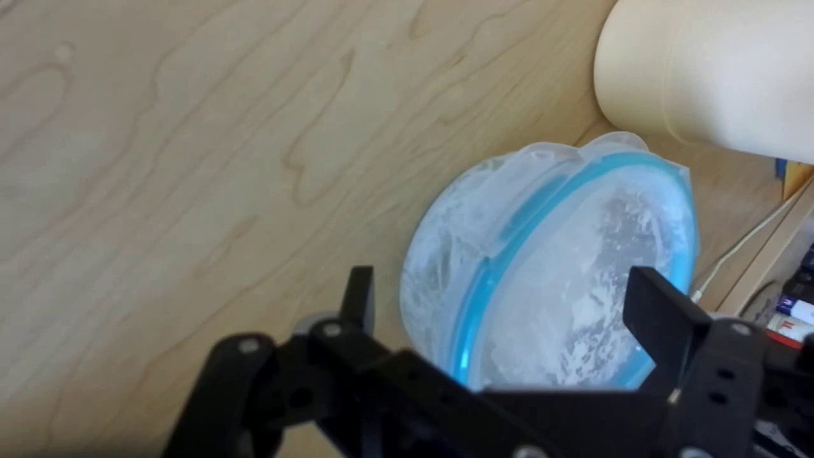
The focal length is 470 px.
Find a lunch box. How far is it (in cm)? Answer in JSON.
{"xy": [560, 254], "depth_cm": 21.0}
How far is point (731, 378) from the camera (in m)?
0.090
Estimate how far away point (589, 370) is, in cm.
25.1
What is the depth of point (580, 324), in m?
0.237
